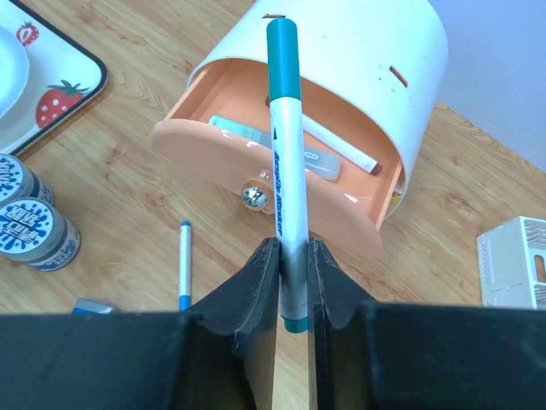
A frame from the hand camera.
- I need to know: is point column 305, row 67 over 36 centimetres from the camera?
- No
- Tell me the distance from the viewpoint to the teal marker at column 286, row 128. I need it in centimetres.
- I'd say 13.8 centimetres.
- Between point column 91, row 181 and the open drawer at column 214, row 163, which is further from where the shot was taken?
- Point column 91, row 181, it's more distant.
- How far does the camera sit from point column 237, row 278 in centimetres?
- 9.9 centimetres.
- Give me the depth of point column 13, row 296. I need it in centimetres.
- Looks like 42.2 centimetres.
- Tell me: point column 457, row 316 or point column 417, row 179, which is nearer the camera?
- point column 457, row 316
